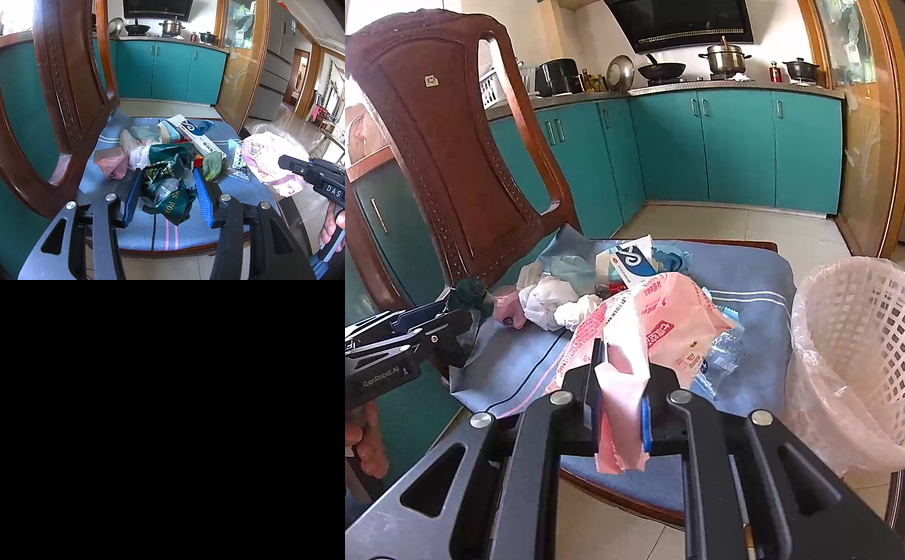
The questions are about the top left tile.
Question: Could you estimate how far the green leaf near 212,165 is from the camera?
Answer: About 274 millimeters from the camera.

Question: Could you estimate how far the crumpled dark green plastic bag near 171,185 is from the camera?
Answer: About 107 millimeters from the camera.

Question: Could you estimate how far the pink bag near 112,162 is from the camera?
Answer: About 225 millimeters from the camera.

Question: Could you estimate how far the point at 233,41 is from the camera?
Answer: About 1218 millimeters from the camera.

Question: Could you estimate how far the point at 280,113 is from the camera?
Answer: About 2298 millimeters from the camera.

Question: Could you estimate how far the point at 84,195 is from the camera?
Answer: About 176 millimeters from the camera.

